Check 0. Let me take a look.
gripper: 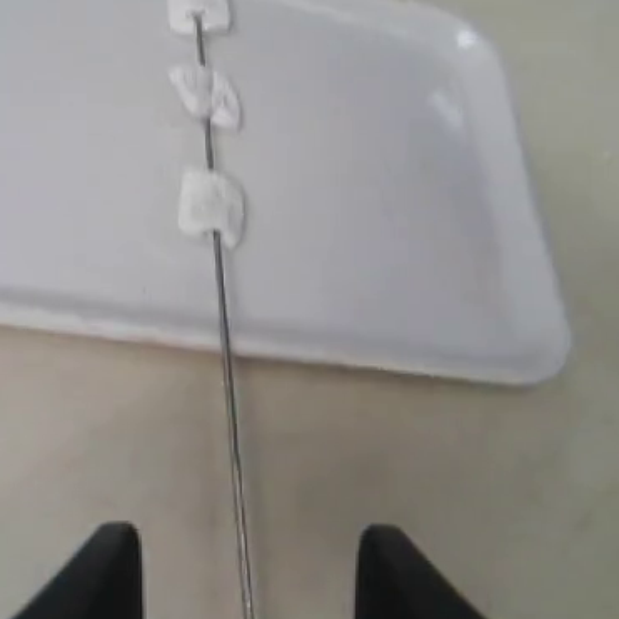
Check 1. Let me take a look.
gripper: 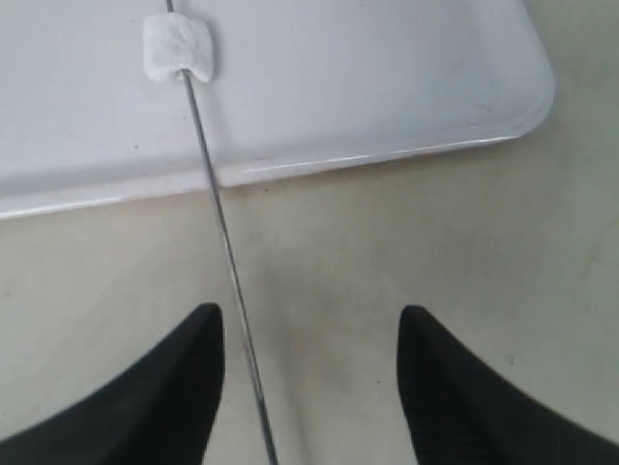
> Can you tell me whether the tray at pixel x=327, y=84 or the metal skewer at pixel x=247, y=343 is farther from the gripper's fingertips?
tray
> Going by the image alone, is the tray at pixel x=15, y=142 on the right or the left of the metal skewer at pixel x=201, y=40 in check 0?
left
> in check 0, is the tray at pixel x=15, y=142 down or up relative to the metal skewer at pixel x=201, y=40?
down
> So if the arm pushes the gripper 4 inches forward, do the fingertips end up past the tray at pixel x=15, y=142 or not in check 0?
Nope
